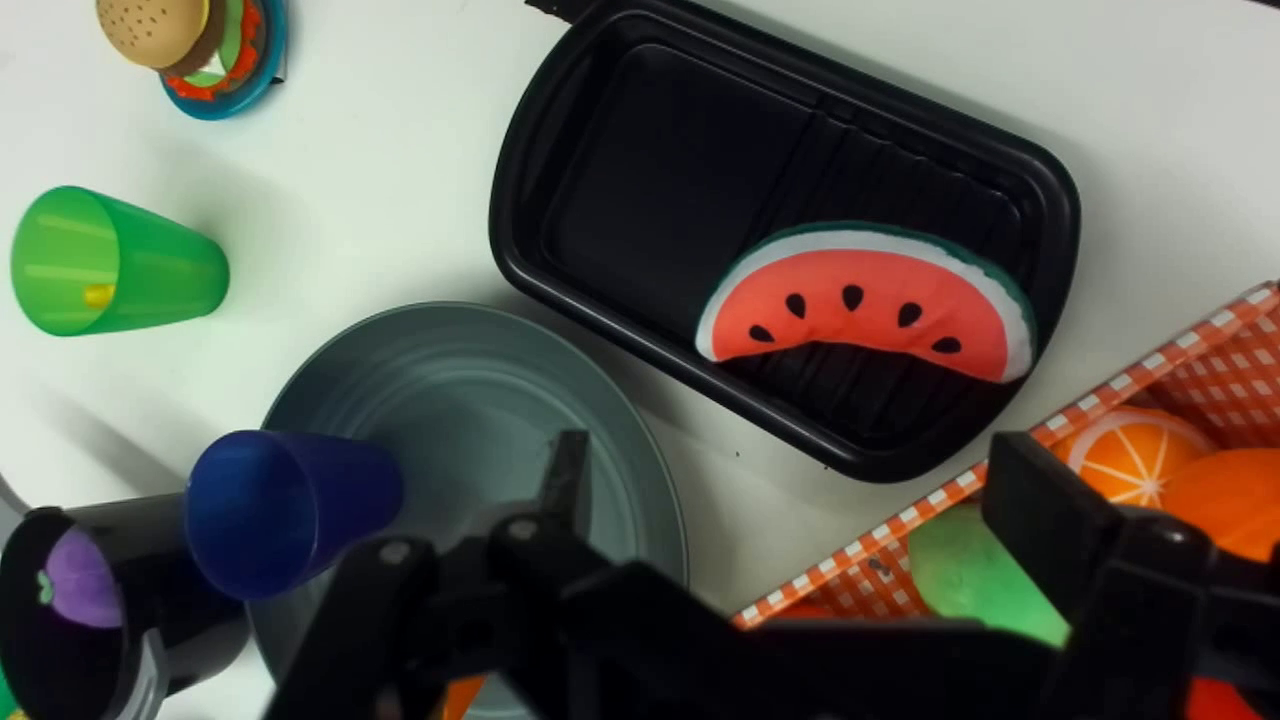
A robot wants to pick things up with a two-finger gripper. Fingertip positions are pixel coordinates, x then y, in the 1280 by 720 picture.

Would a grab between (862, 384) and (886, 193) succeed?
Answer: Yes

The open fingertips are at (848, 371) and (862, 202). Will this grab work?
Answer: Yes

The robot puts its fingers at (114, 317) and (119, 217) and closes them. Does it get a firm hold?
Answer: No

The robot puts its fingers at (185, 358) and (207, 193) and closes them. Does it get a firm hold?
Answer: No

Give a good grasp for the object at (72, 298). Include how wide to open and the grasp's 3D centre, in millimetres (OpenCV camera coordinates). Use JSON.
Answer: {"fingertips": [[111, 347], [124, 186]], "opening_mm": 90, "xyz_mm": [-293, -53, 410]}

